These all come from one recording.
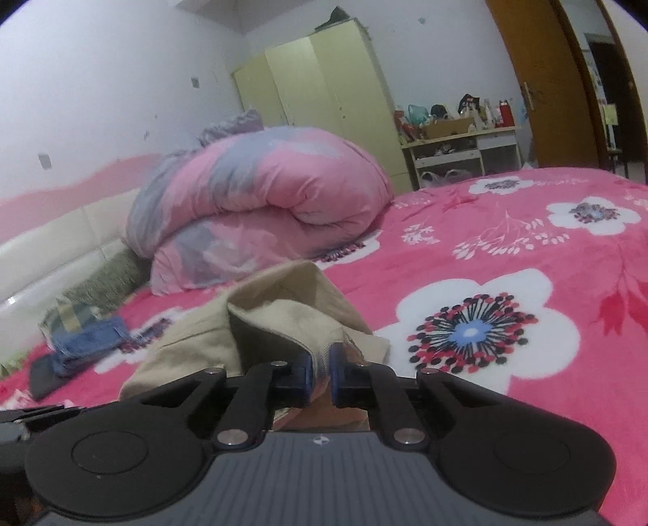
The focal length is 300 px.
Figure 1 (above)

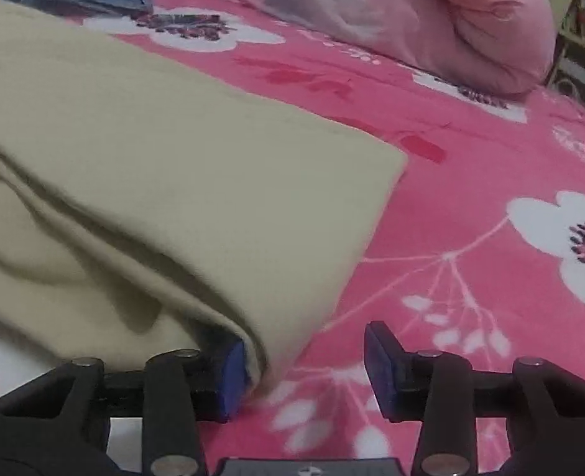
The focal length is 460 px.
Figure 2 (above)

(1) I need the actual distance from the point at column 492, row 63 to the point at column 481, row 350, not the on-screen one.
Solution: 0.61 m.
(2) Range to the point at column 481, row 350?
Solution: 0.22 m.
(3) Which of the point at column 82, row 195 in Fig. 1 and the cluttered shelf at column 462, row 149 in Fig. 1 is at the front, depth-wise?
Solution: The point at column 82, row 195 in Fig. 1.
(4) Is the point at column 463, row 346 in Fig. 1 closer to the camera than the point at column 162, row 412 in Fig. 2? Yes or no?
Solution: No.
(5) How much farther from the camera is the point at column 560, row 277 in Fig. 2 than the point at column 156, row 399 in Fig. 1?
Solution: 0.24 m.
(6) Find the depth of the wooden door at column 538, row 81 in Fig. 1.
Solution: 1.28 m.
